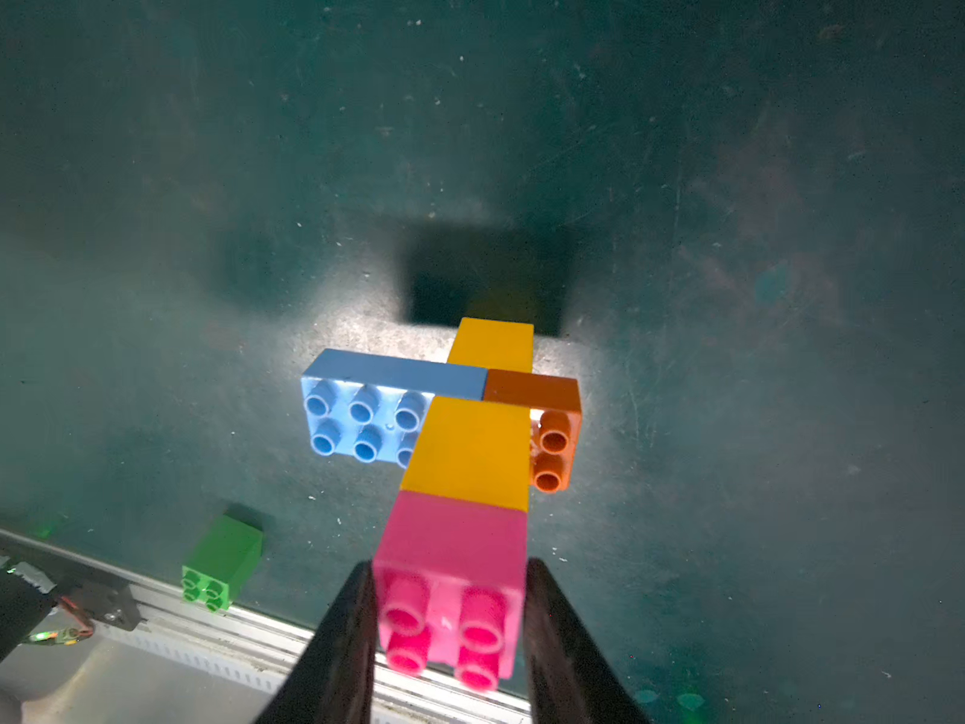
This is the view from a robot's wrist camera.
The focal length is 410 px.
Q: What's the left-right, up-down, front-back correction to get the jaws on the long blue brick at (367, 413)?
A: left by 25 millimetres, up by 8 millimetres, forward by 56 millimetres
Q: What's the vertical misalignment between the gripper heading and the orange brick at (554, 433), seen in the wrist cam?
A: up by 8 millimetres
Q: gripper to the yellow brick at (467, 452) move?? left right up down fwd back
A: right by 8 millimetres, up by 15 millimetres, forward by 28 millimetres
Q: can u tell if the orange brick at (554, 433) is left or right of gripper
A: right
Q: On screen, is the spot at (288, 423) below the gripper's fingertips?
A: no
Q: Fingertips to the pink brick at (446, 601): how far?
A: 8 millimetres
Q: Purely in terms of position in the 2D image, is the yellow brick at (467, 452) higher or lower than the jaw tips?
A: higher
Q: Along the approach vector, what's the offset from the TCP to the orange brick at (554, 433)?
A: 46 millimetres
